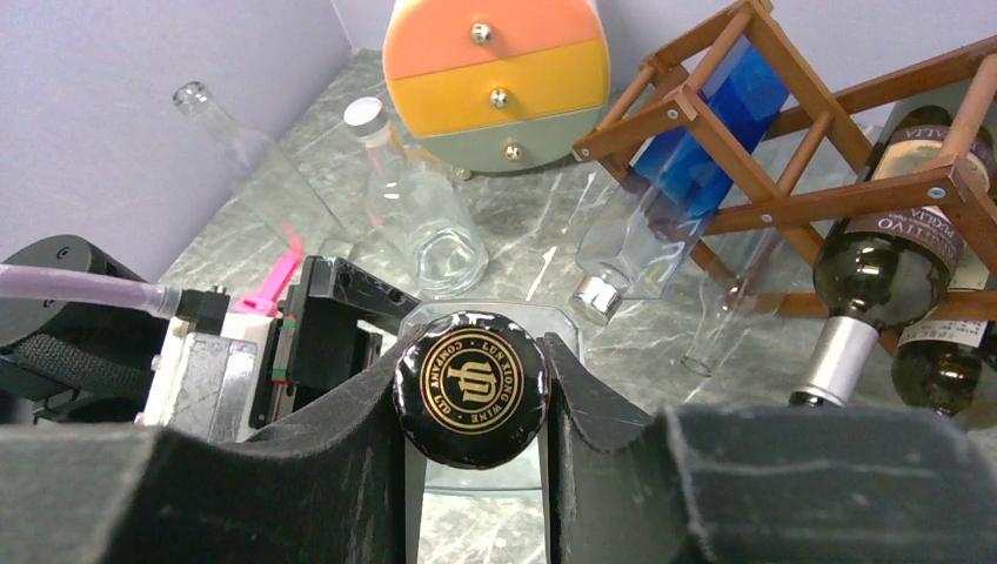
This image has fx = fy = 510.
(1) Starting a slow downward pan at the top of the picture, which would a viewer see before the other: the dark bottle located at x=472, y=384 or the blue bottle located at x=646, y=232?
Solution: the blue bottle
(2) Starting your eye at the blue bottle located at x=646, y=232 in the image and moving it to the dark bottle located at x=472, y=384, does your gaze move right or left?
Solution: left
(3) To back off from the blue bottle located at x=646, y=232, should the gripper head left or right in the camera's view?
Solution: left
(4) If a grayscale depth render shows close things white and distant things black, which would be whiter, the blue bottle located at x=646, y=232 or the dark bottle located at x=472, y=384?
Solution: the dark bottle
